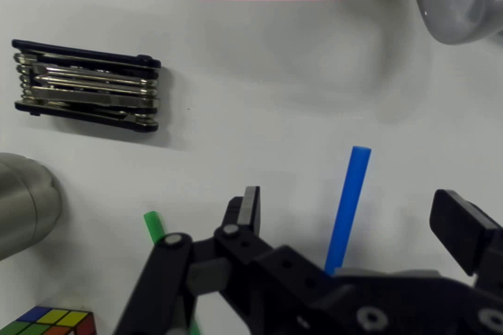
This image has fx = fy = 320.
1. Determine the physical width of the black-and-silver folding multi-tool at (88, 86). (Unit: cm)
4 cm
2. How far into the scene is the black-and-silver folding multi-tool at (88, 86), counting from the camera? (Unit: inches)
7 in
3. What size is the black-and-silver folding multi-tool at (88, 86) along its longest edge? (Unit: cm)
8 cm
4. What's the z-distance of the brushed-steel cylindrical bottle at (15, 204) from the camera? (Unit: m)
0.20 m
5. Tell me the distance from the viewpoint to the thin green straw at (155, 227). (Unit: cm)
22 cm
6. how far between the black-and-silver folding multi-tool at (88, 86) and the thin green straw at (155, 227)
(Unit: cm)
10 cm
